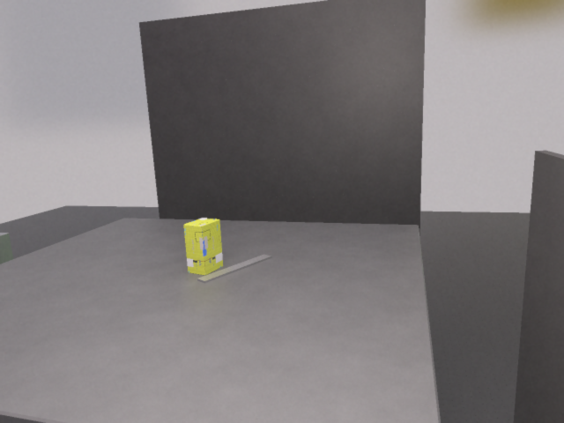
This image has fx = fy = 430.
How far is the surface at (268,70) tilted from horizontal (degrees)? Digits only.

90

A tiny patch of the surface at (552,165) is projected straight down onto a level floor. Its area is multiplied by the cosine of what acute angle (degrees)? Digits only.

90

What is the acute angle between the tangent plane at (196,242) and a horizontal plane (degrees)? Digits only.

90

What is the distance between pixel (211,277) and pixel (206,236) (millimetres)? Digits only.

64

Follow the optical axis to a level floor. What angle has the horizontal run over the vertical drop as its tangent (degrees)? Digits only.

78

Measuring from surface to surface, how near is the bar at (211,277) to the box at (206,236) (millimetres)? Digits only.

7

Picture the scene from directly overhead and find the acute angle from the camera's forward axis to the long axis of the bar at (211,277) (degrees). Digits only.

43

